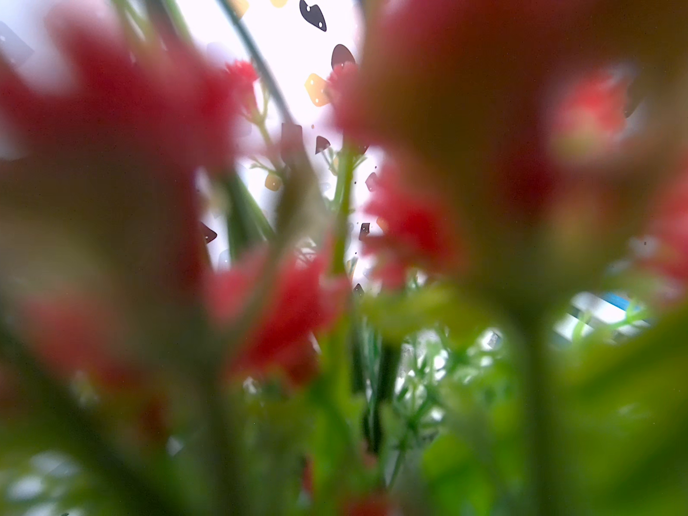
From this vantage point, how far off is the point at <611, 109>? 2.0 inches
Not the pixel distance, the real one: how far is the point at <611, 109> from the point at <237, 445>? 4.4 inches
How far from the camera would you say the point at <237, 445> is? 3.2 inches
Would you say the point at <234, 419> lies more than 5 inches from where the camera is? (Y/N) N
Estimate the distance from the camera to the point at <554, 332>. 2.2 inches
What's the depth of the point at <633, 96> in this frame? 1.9 inches
